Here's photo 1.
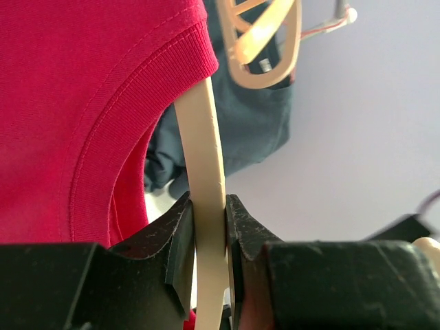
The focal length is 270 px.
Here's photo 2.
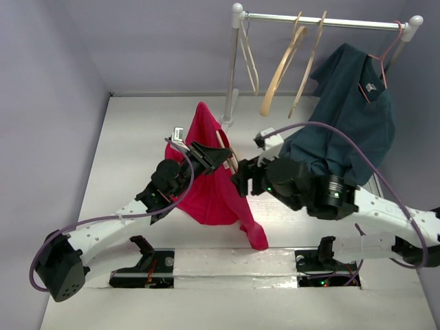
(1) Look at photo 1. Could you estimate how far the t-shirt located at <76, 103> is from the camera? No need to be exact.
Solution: 11 centimeters.
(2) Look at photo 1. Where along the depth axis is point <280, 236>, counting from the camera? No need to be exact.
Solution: 72 centimeters.
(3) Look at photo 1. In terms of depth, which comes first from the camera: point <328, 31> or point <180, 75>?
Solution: Point <180, 75>.
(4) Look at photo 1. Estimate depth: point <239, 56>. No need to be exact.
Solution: 23 centimeters.
